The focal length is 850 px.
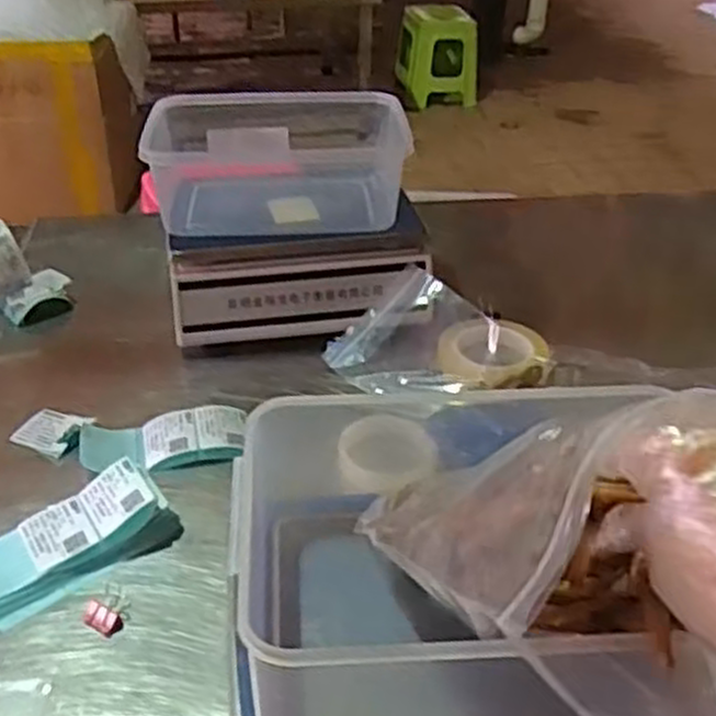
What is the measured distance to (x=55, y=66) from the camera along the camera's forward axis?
2.09m

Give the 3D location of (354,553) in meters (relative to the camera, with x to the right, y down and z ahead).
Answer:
(-0.002, 0.119, 0.523)

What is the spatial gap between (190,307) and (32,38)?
5.012 ft

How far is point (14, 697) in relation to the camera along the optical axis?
0.56 meters

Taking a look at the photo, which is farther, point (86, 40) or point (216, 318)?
point (86, 40)

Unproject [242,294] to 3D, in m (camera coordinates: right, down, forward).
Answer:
(-0.120, -0.066, 0.879)

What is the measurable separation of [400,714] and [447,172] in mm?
2384

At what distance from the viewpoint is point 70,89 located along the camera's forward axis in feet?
6.89

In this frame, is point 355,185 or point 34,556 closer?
point 34,556

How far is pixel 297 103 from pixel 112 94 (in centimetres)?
139.5

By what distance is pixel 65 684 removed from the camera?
572mm

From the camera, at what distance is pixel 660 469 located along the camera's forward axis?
289 millimetres

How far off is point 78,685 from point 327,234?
20.38 inches

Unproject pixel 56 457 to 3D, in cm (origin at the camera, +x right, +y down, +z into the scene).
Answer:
(-27.0, 8.9, 75.5)

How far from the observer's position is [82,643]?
599 millimetres

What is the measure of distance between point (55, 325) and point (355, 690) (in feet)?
2.16

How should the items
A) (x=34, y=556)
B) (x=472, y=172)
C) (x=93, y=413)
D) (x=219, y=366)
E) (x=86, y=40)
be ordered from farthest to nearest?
(x=472, y=172), (x=86, y=40), (x=219, y=366), (x=93, y=413), (x=34, y=556)

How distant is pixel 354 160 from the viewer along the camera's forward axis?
100.3 centimetres

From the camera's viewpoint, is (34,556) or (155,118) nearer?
(34,556)

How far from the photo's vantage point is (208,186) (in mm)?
961

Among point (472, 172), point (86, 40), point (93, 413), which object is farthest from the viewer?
point (472, 172)

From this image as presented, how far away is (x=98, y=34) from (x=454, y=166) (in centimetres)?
116.9

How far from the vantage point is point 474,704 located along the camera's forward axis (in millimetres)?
433
